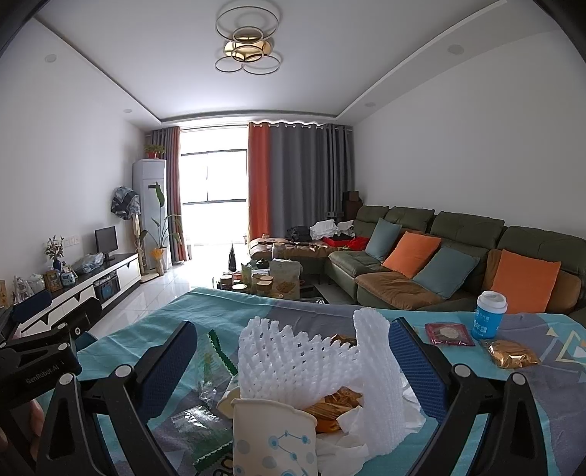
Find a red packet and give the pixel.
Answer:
(448, 333)

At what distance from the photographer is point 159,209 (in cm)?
295.3

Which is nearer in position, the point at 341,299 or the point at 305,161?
the point at 341,299

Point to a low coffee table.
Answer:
(312, 292)

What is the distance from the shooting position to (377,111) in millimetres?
2753

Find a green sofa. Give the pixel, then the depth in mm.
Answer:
[466,232], 1307 mm

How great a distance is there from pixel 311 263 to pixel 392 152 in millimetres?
1650

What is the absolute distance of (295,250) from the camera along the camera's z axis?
7.577 ft

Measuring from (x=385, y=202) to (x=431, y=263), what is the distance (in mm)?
1479

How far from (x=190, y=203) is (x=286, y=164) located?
5.431ft

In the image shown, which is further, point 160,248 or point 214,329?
point 160,248

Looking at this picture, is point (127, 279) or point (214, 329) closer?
point (214, 329)

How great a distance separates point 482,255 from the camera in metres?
1.071

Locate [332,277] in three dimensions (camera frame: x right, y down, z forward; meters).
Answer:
(0.376, 0.369, 2.194)

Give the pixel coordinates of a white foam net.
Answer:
(309, 360)

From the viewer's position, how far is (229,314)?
388 millimetres

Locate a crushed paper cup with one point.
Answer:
[274, 444]

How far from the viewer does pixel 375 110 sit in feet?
9.121

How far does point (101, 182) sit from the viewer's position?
2071 mm

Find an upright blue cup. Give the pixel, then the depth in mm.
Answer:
(488, 315), 258 mm

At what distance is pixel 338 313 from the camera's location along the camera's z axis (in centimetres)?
39.0

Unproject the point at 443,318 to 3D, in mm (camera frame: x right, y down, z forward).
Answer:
(276, 141, 349)

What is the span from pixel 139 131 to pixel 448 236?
13.806 feet
